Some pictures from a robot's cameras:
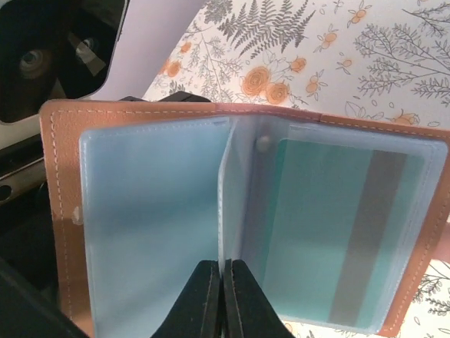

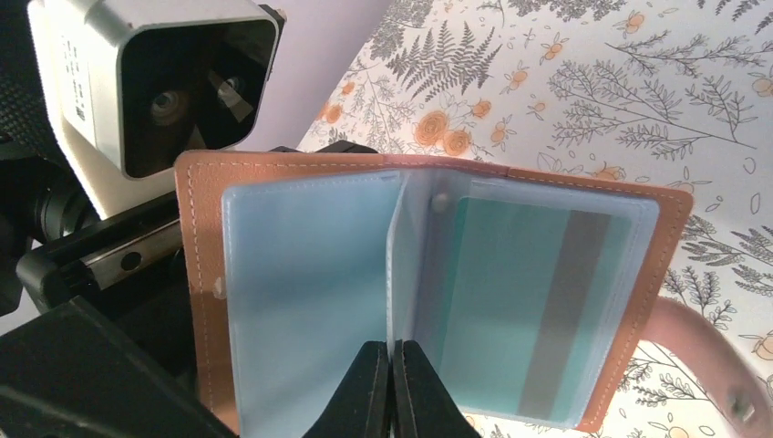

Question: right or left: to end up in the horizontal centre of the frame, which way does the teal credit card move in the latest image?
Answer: left

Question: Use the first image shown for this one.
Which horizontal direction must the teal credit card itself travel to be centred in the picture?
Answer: left

